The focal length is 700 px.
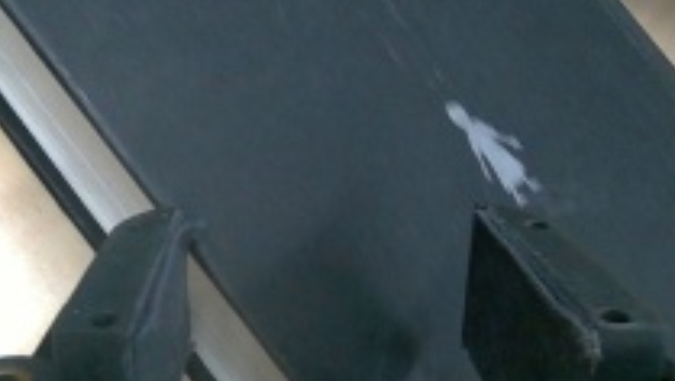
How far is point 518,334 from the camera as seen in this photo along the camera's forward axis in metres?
0.08

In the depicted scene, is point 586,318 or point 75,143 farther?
point 75,143

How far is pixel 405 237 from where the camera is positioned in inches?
4.35

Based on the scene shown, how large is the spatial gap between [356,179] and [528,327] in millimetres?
40

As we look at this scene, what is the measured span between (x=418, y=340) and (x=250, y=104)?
43 mm

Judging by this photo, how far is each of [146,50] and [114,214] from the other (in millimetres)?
40

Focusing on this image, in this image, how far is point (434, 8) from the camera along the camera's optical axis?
144 millimetres

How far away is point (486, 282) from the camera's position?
0.09m

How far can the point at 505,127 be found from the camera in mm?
139

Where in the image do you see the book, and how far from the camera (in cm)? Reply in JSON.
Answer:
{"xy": [305, 37], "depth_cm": 12.0}

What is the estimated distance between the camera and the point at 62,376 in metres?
0.06

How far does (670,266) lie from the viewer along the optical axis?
144mm

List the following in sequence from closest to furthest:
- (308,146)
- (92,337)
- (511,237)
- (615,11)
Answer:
(92,337), (511,237), (308,146), (615,11)

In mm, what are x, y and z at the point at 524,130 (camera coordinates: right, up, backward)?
(36, 11, -141)

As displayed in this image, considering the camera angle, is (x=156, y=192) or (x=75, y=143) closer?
(x=156, y=192)

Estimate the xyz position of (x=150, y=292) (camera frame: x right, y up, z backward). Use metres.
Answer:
(-0.020, -0.011, -0.072)

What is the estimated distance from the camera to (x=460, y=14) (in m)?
0.15
